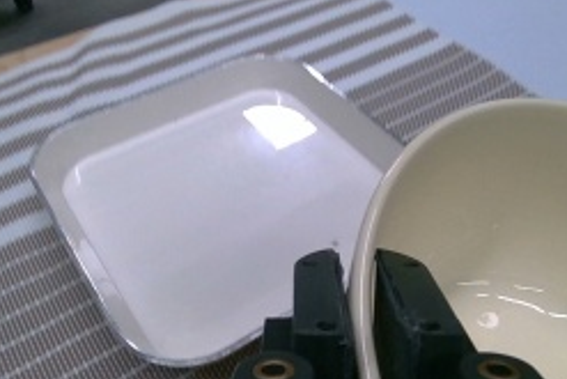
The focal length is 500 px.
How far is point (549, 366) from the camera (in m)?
0.165
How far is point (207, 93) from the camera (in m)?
0.272
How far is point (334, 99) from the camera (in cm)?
25.9
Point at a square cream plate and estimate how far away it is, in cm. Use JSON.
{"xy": [210, 180], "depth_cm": 24.3}
